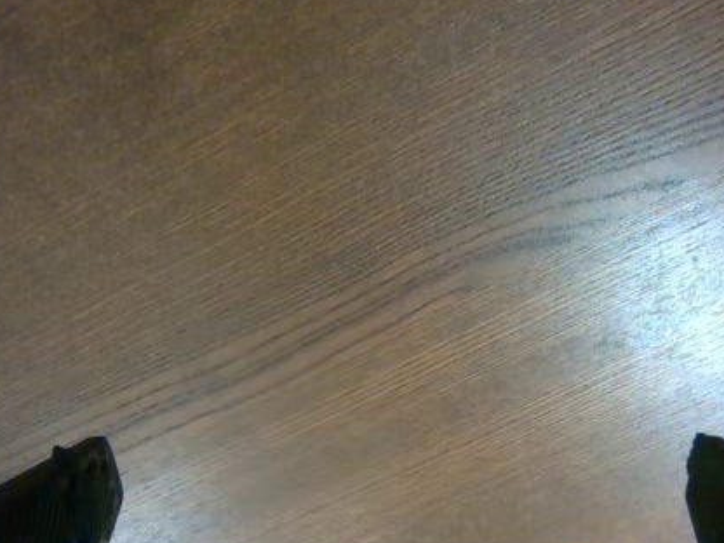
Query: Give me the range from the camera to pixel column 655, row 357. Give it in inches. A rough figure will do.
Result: 10 in
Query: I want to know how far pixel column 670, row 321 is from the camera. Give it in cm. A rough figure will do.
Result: 25 cm
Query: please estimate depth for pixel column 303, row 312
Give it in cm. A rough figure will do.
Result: 24 cm
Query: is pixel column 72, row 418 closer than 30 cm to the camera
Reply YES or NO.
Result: YES
